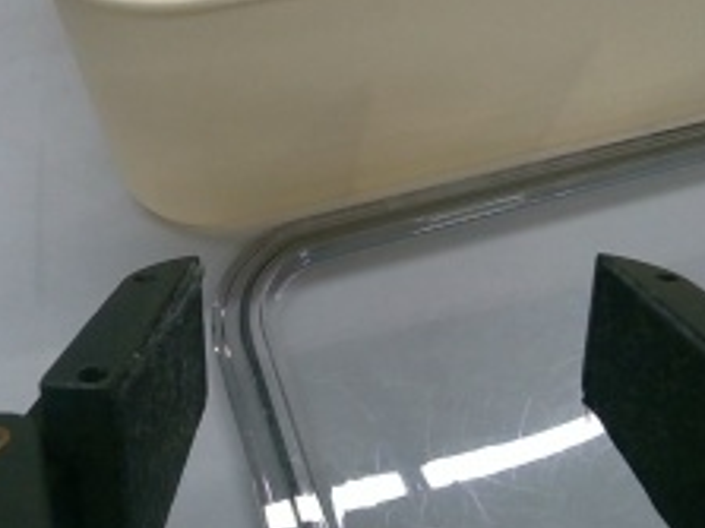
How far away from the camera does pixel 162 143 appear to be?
0.146 meters

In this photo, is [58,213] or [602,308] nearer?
[602,308]

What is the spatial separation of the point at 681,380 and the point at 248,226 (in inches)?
4.66

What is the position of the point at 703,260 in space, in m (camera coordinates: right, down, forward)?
(0.095, -0.001, 0.190)

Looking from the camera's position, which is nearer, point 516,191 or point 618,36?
point 618,36

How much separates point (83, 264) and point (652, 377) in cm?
13.5

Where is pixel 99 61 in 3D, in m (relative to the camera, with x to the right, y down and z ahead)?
(-0.047, -0.038, 0.126)

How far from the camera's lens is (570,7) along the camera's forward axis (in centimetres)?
14.7

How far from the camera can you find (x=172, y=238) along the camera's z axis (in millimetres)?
177

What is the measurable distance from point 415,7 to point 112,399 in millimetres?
97

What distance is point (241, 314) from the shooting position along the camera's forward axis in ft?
0.546

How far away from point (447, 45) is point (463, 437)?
86 millimetres

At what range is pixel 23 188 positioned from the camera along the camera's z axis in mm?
182

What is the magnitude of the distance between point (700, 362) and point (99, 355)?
66mm

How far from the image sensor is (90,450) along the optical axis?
2.66 inches

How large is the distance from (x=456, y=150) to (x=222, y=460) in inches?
3.76

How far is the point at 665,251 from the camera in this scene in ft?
0.624

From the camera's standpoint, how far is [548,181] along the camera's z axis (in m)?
0.197

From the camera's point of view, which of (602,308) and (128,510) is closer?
(128,510)

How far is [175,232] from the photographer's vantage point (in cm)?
17.8

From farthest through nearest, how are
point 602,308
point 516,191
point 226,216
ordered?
point 516,191 > point 226,216 > point 602,308

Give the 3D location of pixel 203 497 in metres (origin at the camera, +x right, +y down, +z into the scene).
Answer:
(-0.031, 0.049, 0.143)

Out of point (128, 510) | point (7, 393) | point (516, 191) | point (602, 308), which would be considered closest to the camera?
point (128, 510)
